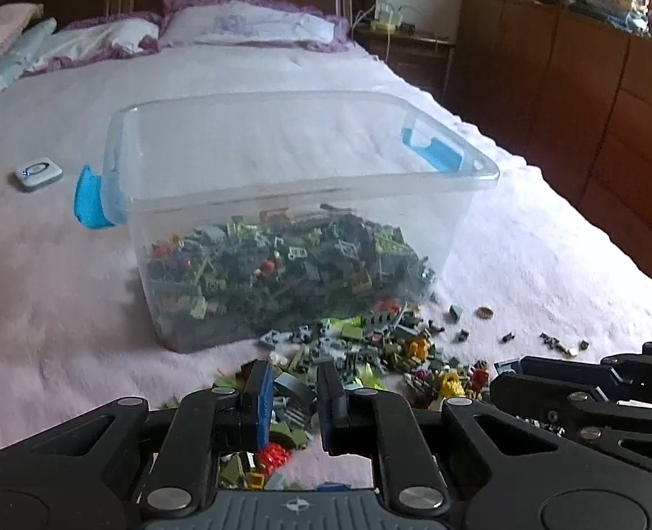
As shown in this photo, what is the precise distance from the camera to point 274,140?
0.402 meters

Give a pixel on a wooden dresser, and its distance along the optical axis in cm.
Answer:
(631, 119), 107.0 cm

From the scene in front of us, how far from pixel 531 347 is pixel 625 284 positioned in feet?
0.711

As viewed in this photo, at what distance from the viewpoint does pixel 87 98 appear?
84.2 cm

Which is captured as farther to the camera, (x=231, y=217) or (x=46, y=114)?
(x=46, y=114)

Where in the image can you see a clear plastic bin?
[316, 182]

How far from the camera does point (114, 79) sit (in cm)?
96.9

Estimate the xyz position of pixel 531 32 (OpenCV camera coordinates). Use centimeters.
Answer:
(87.1, -96.4, 144.7)

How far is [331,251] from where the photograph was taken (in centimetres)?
29.8

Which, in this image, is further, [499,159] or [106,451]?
[499,159]

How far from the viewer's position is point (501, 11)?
1.595 meters

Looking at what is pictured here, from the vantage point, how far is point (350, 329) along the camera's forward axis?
13.19 inches

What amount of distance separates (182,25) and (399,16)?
0.985 meters

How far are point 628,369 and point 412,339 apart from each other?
19.4 centimetres

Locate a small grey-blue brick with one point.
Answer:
[291, 388]

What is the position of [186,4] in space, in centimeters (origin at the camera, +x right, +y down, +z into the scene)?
(-56.9, -110.3, 149.5)

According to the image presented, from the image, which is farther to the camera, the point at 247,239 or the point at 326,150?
the point at 326,150

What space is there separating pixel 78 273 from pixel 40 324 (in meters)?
0.070

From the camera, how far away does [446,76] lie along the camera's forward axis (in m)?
1.833

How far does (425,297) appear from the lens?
37.9 cm
